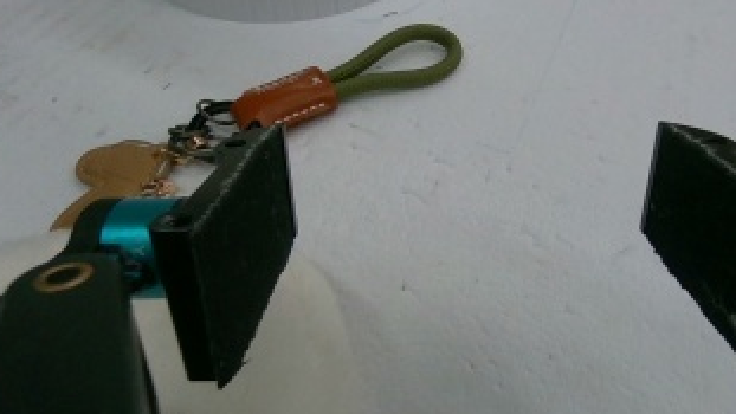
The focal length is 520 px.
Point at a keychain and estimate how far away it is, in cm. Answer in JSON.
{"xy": [124, 169], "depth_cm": 18.4}
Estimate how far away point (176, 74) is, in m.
0.224
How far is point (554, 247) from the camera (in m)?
0.177
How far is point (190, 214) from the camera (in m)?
0.077
